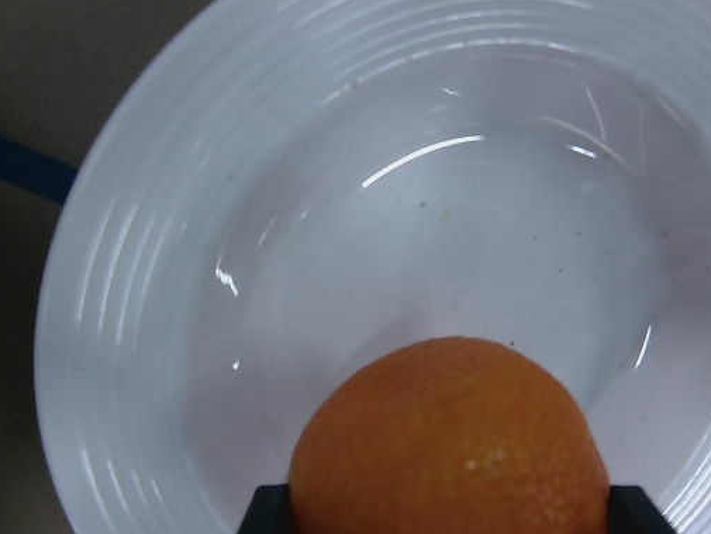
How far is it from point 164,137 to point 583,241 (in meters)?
0.126

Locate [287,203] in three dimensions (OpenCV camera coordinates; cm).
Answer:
(-1.7, -1.6, 16.5)

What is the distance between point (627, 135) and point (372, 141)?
0.071 metres

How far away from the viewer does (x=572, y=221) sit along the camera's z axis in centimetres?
19.5

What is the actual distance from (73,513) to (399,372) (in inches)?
3.32

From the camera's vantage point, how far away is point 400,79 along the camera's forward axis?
15.7cm

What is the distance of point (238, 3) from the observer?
5.33 inches

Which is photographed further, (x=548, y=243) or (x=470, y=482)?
(x=548, y=243)

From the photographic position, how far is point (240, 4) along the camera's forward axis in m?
0.136

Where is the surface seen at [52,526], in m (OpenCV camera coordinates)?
(-0.088, 0.076, 0.194)

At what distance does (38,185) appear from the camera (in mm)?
168

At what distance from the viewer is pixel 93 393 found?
15.4 cm

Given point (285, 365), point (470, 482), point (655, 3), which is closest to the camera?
point (470, 482)

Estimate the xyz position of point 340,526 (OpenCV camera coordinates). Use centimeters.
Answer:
(-0.3, 5.4, 13.7)

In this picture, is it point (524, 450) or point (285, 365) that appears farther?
point (285, 365)

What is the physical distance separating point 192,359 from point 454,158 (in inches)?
3.42

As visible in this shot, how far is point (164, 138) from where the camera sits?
0.142m

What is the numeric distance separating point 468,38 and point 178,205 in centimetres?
7.8

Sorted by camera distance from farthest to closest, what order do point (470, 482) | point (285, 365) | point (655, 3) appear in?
1. point (285, 365)
2. point (655, 3)
3. point (470, 482)

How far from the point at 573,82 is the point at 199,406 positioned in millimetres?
128

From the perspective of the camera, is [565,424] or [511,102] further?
[511,102]

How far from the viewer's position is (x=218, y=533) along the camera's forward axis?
177 mm

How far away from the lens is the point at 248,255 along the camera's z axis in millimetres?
166
